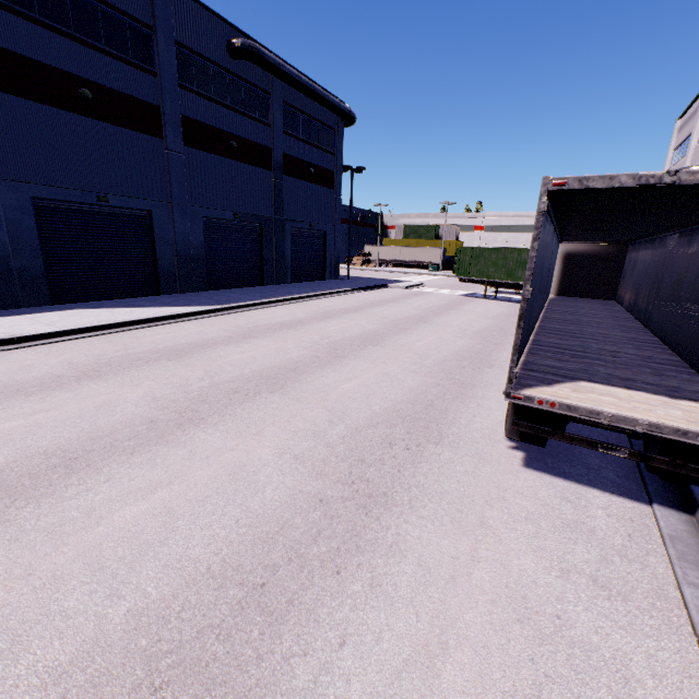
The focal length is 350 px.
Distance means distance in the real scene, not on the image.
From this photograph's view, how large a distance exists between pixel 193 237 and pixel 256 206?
5532 millimetres

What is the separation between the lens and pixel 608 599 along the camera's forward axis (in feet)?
11.1

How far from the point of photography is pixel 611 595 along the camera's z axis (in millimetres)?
3412

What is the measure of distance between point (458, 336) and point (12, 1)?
2066 cm

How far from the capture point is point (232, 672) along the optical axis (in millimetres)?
2676

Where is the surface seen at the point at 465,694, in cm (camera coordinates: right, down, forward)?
(87, 257, 260)

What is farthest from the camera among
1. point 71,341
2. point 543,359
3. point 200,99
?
point 200,99

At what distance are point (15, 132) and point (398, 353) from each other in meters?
16.8

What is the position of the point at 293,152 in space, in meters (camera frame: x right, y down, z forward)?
(-4.21, -14.75, 26.16)

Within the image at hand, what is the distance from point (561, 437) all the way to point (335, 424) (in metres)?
3.61

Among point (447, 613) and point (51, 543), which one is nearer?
point (447, 613)

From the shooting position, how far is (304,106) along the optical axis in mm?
26297

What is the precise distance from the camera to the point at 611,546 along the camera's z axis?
4.00 metres

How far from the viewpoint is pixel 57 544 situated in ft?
12.2

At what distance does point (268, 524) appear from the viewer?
410 cm

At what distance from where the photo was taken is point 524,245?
67375 mm

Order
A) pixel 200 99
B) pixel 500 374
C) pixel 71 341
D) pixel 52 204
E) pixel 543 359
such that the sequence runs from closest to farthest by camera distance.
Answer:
pixel 543 359
pixel 500 374
pixel 71 341
pixel 52 204
pixel 200 99

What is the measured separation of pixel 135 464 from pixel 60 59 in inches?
720

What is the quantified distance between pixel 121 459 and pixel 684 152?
4155 cm

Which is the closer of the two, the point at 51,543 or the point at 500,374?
the point at 51,543

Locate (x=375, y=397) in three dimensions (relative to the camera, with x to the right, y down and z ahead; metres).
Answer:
(0.57, 1.06, 7.79)

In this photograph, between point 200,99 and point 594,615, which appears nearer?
point 594,615

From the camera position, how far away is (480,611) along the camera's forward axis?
3.21 metres
